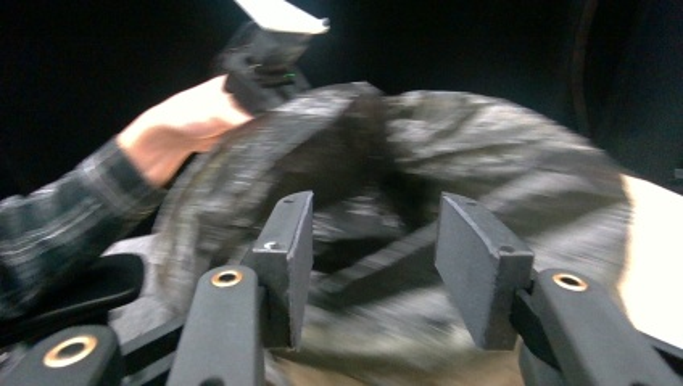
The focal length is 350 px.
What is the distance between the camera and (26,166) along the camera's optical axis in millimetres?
987

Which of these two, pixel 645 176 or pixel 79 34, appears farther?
pixel 645 176

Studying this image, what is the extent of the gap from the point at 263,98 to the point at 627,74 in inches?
59.45

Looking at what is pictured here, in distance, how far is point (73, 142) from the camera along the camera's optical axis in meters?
0.995

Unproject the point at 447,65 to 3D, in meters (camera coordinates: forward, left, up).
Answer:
(1.232, -0.378, 0.457)

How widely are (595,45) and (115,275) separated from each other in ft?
5.370

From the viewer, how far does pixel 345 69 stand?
1104 millimetres

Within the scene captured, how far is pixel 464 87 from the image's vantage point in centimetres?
130.5

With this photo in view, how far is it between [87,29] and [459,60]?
44.45 inches

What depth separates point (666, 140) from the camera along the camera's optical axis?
126.1cm

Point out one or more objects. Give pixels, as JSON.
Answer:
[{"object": "blurred bag", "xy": [484, 151]}]

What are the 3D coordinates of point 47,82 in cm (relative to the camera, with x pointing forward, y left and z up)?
(91.2, 76.9, 29.3)

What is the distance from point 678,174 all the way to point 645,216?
124.7 cm

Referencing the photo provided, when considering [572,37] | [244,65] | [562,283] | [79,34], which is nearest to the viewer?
[562,283]

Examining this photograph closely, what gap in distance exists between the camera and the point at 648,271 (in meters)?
0.344

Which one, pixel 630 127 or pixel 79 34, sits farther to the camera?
pixel 630 127

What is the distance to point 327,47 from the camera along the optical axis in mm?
1053

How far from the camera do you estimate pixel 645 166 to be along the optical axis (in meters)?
1.339
